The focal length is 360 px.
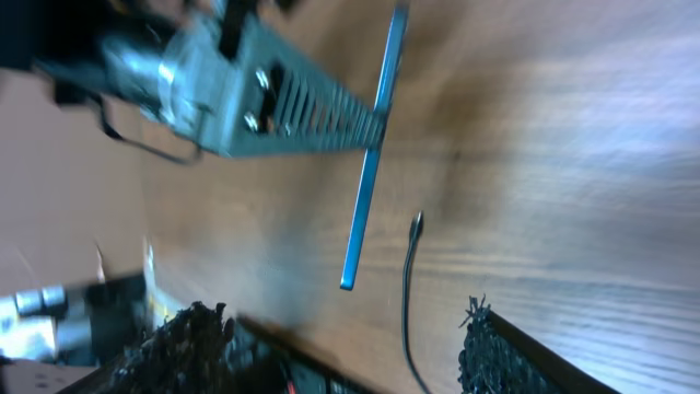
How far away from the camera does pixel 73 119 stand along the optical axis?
78.6 cm

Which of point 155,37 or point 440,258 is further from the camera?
point 440,258

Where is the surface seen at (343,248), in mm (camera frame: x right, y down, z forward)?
(-4, 67, 447)

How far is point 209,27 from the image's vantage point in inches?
6.76

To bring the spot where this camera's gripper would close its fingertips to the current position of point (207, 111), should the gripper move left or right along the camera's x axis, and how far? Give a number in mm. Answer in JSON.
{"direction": "left", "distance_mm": 68}

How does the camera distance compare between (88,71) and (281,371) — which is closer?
(88,71)

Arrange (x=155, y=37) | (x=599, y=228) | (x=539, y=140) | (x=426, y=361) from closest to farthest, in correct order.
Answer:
(x=155, y=37) < (x=599, y=228) < (x=539, y=140) < (x=426, y=361)

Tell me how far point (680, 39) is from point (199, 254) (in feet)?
2.456

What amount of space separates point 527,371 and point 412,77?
1.084ft

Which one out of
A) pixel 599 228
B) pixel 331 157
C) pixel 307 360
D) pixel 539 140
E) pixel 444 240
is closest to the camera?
pixel 599 228

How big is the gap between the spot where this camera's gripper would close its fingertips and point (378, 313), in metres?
0.343

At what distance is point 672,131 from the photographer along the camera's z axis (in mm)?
234

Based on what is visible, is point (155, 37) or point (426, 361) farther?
point (426, 361)

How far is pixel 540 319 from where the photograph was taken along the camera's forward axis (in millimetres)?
300

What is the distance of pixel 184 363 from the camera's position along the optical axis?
7.4cm

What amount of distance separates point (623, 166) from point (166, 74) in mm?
306

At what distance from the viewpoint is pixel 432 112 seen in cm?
34.8

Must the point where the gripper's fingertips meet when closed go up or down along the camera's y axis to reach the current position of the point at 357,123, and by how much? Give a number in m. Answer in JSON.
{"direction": "up", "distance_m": 0.072}

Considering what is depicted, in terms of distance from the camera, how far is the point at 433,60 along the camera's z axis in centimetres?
34.1

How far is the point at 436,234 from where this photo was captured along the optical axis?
358mm

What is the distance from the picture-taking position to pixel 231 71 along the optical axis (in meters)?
0.167

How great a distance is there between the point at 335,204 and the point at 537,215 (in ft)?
0.764

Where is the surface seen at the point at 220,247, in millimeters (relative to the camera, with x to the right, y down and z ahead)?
(-236, 98, 660)

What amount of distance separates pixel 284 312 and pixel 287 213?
155 mm

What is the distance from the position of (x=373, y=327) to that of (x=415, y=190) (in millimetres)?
179

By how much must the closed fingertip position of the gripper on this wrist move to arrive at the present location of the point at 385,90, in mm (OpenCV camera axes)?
(21, -91, 93)

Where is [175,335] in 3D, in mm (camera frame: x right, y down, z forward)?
(-35, 29, 72)
